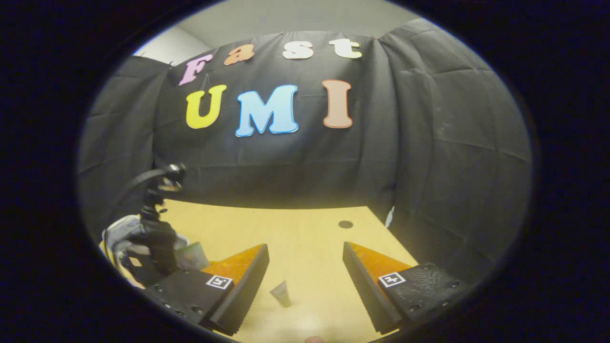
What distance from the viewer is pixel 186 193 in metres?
0.722

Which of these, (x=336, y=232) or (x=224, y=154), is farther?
(x=224, y=154)

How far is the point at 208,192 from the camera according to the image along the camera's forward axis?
28.49 inches

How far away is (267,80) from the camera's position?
624 millimetres

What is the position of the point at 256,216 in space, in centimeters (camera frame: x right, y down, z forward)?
(-19.2, 18.1, 55.2)

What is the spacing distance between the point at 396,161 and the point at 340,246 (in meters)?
0.534

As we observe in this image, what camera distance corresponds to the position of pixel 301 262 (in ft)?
1.071

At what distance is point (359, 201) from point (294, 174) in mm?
356

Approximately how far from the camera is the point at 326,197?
28.33 inches

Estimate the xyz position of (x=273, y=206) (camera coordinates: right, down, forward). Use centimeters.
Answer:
(-16.2, 17.5, 73.3)

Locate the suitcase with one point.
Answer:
(116, 233)

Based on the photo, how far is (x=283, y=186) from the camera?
0.714m

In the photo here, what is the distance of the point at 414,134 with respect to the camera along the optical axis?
520 millimetres

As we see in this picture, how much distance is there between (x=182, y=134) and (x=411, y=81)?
4.264 feet

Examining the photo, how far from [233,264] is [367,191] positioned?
0.710 metres

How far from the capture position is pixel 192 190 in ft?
2.362

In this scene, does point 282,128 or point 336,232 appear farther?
point 282,128

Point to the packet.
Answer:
[193, 255]

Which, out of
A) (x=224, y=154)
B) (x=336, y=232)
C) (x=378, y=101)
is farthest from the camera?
(x=224, y=154)
